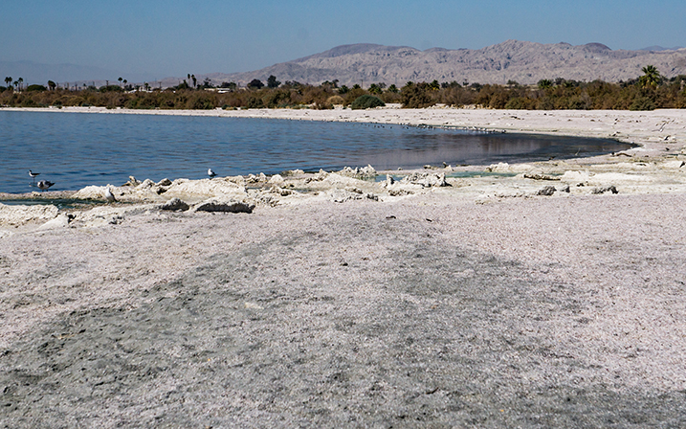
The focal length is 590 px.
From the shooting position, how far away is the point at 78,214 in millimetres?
10887

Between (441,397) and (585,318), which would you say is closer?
(441,397)

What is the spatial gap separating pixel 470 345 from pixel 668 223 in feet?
17.5

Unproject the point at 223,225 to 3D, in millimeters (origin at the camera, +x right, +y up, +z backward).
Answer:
(-1829, -168, -8956)

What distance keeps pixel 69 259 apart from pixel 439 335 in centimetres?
480

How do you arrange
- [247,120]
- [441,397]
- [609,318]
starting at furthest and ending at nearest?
[247,120], [609,318], [441,397]

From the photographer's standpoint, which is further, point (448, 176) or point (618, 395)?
point (448, 176)

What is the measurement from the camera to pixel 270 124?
53265 millimetres

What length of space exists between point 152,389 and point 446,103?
64965mm

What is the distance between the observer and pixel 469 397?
3.65 m

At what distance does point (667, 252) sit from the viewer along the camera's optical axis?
6867 mm

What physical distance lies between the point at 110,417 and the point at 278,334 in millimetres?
1459

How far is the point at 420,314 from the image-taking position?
503cm

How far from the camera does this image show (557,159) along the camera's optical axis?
22.4 metres

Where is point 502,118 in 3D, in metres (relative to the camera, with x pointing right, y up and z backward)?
(12.74, 7.67, -46.63)

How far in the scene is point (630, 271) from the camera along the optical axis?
6.19 meters

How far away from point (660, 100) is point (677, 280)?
4703 cm

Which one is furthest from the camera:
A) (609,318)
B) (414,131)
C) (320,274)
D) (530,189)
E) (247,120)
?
(247,120)

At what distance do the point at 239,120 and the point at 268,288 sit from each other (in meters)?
58.4

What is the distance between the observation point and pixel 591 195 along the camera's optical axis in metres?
11.1

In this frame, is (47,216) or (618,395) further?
(47,216)

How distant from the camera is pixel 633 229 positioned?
7.97m

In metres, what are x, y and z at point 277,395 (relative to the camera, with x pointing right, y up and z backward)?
(-0.41, -1.15, -3.72)
